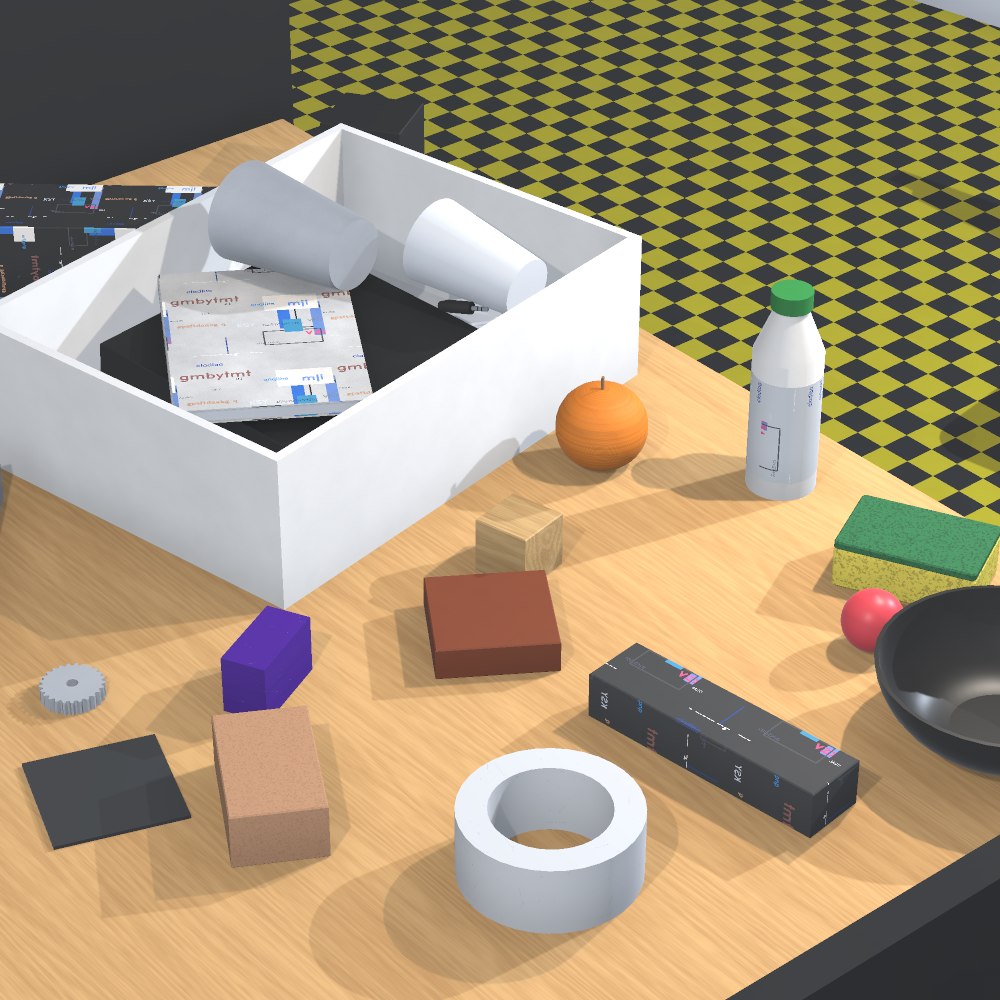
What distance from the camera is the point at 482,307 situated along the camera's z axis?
7.129 ft

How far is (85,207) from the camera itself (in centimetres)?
233.8

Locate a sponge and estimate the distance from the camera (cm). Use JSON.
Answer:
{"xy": [912, 550], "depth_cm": 199.6}

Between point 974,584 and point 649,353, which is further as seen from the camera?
point 649,353

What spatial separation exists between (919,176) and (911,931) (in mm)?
3396

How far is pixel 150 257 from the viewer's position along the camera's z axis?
7.266ft

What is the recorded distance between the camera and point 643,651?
74.92 inches

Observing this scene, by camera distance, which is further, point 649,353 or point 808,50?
point 808,50

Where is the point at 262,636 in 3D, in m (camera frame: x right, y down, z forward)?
(-0.154, 0.088, 1.903)

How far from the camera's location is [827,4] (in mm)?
5065

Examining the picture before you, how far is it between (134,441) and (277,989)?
18.99 inches

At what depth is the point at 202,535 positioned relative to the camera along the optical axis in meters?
2.024

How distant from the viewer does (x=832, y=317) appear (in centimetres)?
416.7

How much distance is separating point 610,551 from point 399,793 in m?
0.301

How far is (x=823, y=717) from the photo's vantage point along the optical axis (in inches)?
74.89

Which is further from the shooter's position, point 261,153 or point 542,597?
point 261,153

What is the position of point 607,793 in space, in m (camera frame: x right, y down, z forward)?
(0.064, 0.176, 1.765)

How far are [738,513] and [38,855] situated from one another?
586mm
